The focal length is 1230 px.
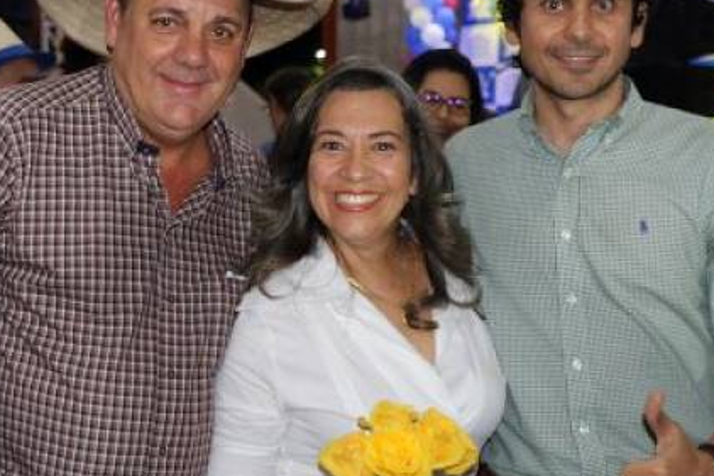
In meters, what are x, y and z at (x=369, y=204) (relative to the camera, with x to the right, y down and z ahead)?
(0.02, -0.06, 2.23)

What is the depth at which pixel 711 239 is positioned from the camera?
227 cm

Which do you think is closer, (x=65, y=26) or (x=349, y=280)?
(x=349, y=280)

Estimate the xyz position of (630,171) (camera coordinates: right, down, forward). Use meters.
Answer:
(0.51, -0.12, 2.32)

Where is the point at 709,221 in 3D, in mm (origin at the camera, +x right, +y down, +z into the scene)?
(640, -30, 2263)

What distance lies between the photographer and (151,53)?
7.26 feet

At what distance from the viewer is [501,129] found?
254 cm

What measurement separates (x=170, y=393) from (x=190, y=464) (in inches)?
5.3

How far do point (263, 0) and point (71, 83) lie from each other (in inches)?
16.1

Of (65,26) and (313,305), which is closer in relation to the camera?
(313,305)

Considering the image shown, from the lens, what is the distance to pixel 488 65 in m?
15.1

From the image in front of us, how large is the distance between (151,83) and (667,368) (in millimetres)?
1076

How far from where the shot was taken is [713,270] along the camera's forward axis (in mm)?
2271

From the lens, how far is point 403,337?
7.21 feet

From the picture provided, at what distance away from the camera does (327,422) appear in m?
2.12

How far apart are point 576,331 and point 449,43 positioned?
13.0 meters

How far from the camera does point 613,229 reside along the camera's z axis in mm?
2296

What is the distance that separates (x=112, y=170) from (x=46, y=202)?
14 cm

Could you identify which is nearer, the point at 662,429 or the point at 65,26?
the point at 662,429

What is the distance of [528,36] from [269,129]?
2881mm

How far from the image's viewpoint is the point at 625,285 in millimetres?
2283
